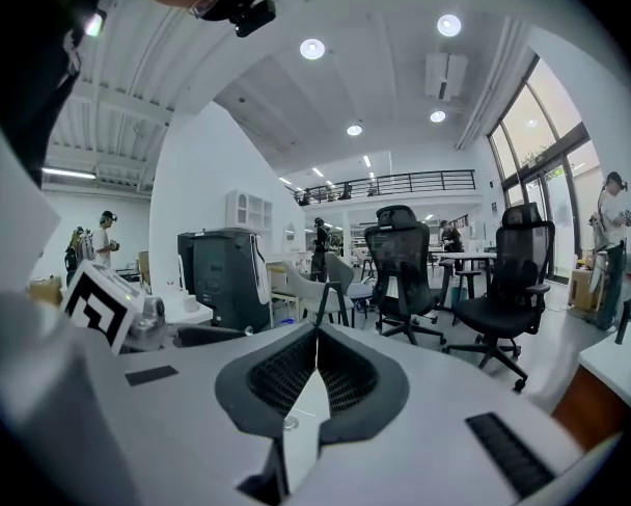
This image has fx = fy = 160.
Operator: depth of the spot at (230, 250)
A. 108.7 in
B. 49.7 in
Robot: B.
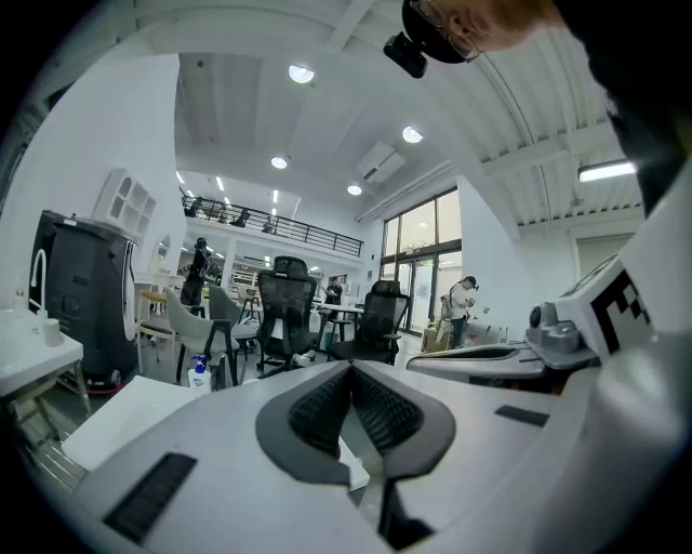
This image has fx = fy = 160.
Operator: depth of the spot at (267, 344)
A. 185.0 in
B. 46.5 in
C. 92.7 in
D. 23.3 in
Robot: B.
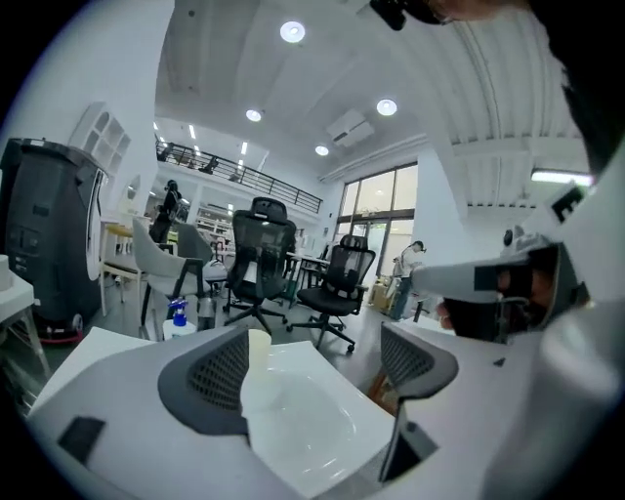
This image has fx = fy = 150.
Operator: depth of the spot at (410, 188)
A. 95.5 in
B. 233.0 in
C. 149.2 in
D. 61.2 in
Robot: C.
